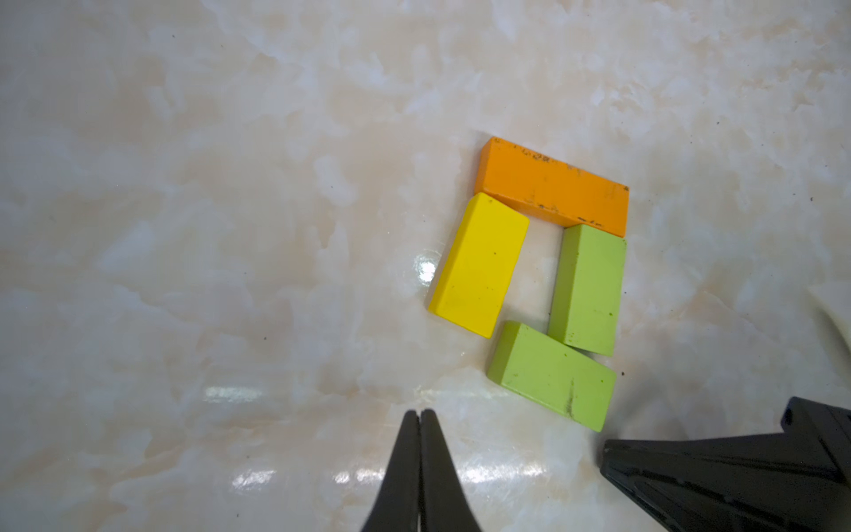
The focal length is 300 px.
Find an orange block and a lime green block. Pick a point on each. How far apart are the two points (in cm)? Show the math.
Orange block: at (551, 187), depth: about 15.5 cm
Lime green block: at (587, 288), depth: about 15.3 cm
Difference across the image: about 5.2 cm
Depth difference = 15.5 - 15.3 = 0.2 cm
Distance = sqrt(difference across the image^2 + depth difference^2) = sqrt(5.2^2 + 0.2^2) = 5.2 cm
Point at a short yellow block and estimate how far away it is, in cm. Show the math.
Position in the image: (479, 265)
Opposite edges: (458, 325), (501, 202)
Size in pixels = sqrt((501 - 458)^2 + (325 - 202)^2) = 130 px
Real size: about 6.0 cm
Distance = focal length * real size / size in pixels = 300 * 6.0 / 130 = 13.8 cm
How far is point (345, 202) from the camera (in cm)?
14.4
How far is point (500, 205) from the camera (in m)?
0.146
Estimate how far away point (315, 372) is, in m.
0.134
